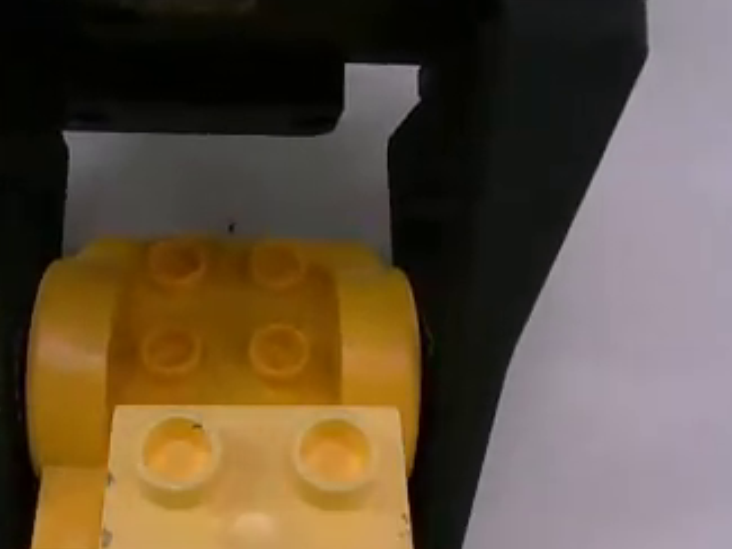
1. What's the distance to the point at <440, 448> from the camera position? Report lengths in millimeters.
It's 125mm away.
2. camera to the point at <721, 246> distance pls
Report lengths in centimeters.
About 18.9cm.
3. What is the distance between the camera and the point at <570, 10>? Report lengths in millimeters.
It's 108mm away.
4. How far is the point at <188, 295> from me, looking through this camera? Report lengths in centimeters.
The point at <188, 295> sits about 13.0cm away.
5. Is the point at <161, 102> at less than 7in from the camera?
yes
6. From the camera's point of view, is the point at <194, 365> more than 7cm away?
yes
